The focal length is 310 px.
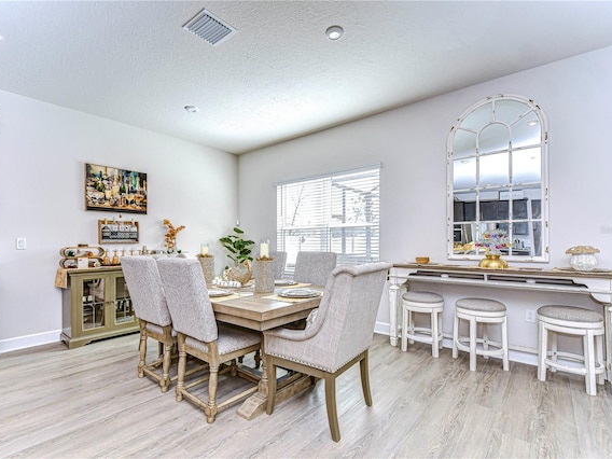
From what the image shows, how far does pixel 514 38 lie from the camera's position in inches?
99.1

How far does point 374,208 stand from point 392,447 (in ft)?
8.97

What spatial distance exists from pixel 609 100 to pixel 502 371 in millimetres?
2437

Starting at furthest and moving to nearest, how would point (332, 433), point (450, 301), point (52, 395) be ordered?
point (450, 301) > point (52, 395) > point (332, 433)

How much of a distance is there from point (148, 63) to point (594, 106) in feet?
12.7

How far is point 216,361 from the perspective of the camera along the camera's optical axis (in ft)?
6.49

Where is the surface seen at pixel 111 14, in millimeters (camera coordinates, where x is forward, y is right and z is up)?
(2128, -1354, 1494)

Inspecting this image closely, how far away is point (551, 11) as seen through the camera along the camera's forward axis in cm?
223

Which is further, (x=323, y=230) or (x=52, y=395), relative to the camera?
(x=323, y=230)

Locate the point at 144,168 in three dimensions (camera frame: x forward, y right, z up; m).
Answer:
(4.33, -2.27, 0.86)

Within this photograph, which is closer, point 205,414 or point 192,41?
point 205,414

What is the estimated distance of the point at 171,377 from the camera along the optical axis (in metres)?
2.51

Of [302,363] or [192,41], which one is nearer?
[302,363]

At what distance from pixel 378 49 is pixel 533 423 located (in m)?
2.88

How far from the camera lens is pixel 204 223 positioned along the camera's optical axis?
509 cm

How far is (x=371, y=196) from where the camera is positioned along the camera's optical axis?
406cm

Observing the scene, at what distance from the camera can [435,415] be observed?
210cm

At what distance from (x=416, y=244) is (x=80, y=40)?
3663 millimetres

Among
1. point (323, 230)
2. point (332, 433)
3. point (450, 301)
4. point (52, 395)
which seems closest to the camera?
point (332, 433)

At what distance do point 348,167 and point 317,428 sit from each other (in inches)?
123

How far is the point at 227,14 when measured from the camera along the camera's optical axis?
2.17 m

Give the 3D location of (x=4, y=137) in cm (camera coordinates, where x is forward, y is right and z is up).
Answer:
(320, -319, 98)

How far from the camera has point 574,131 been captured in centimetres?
282
